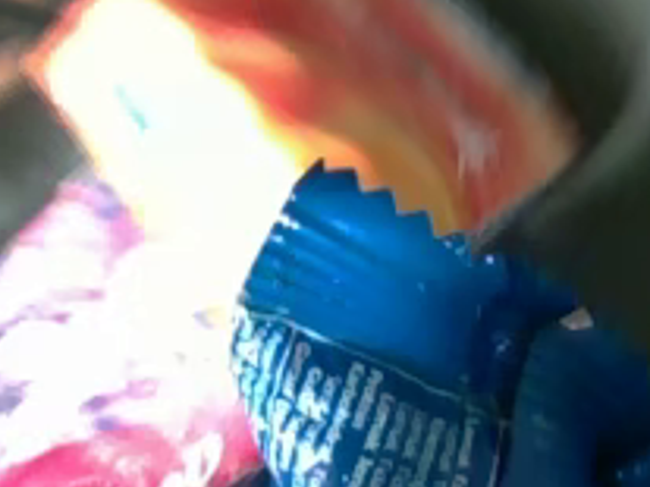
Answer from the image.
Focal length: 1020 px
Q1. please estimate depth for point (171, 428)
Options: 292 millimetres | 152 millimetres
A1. 152 millimetres

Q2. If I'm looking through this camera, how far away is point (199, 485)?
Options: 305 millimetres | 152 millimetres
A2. 152 millimetres

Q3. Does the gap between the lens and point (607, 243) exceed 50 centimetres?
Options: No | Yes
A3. No

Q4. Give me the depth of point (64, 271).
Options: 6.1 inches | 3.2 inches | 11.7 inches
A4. 6.1 inches

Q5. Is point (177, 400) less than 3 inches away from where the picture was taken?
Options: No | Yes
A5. No

